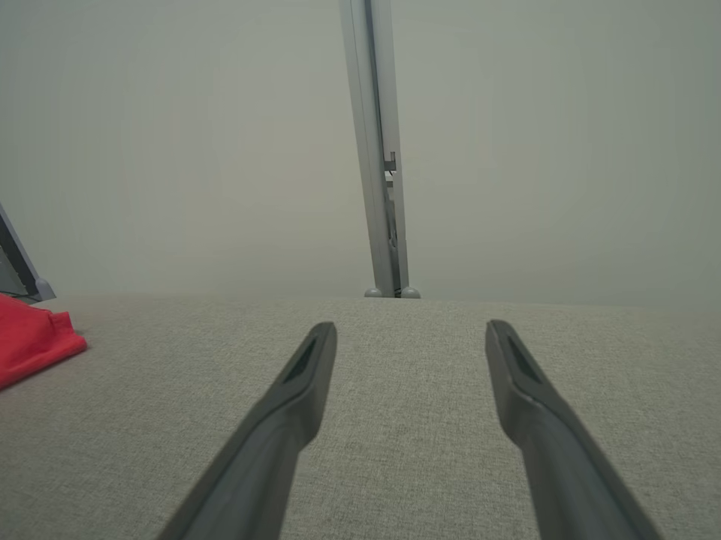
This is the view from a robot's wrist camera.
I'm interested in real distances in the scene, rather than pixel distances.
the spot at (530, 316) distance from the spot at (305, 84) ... 52 cm
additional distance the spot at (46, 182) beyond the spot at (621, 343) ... 59 cm
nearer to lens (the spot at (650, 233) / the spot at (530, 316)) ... the spot at (530, 316)
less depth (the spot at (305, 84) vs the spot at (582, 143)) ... the spot at (582, 143)
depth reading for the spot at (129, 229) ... 87 cm
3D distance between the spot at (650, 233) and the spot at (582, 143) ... 18 cm
